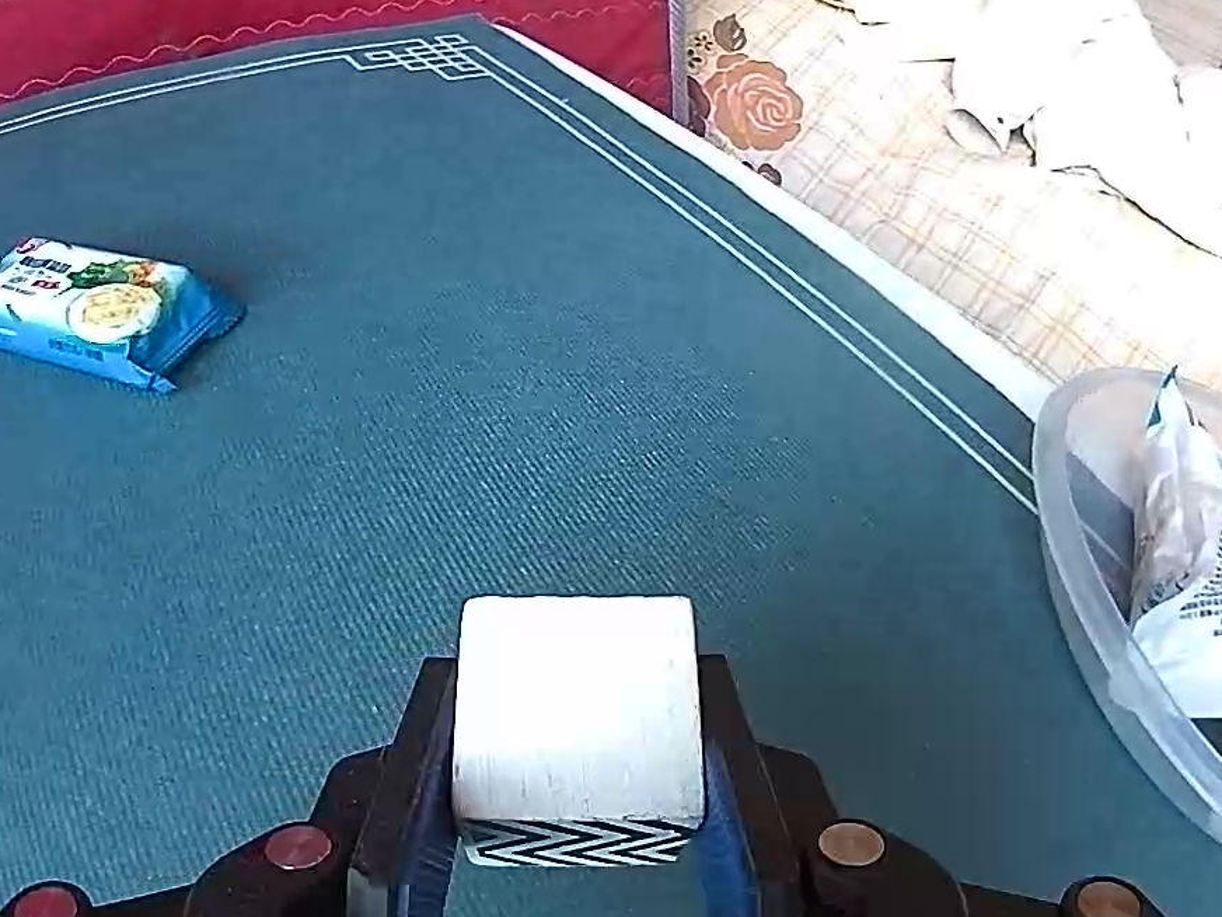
If the image were mirrored left to right before planning, on which side, left or right, would the blue snack packet at (x=112, y=316) appear?
right
Which way does the white block at (x=579, y=696) slide in the picture if it's pulled toward the blue snack packet at (x=112, y=316), left or right?
left
Would the camera flash's light be stronger by the time it reached the blue snack packet at (x=112, y=316) than at the white block at (x=579, y=696)?
no
